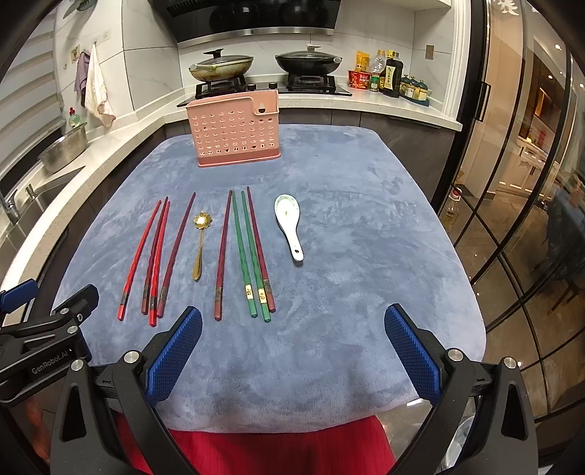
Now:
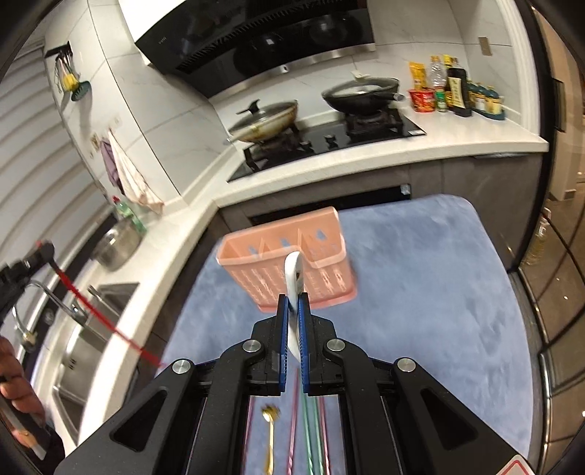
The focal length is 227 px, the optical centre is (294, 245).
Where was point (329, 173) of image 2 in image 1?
hidden
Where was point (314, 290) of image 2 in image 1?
[251, 141]
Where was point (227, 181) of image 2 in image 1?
[177, 105]
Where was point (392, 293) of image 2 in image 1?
[308, 157]
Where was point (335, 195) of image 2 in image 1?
hidden
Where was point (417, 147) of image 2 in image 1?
[341, 99]
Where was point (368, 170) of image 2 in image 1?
[298, 109]
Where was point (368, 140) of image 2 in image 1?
[302, 92]
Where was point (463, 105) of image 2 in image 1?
[391, 87]
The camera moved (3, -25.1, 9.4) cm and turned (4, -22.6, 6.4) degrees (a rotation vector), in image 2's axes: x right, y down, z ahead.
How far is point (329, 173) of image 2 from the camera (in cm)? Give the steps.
Match in image 1: hidden, so can't triangulate
Depth ≈ 65.1 cm
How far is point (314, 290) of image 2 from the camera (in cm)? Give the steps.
Match in image 1: (251, 141)
Lens distortion: too large to triangulate
Depth ≈ 35.1 cm
